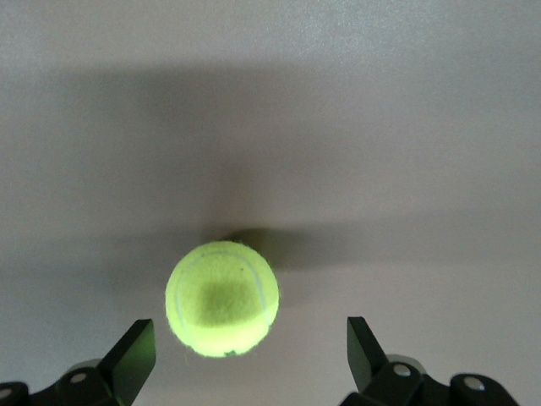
The planar move that aligns the end effector with the tennis ball is 15 millimetres left and 11 millimetres up.
The distance between the camera and the tennis ball comes out to 174 millimetres.
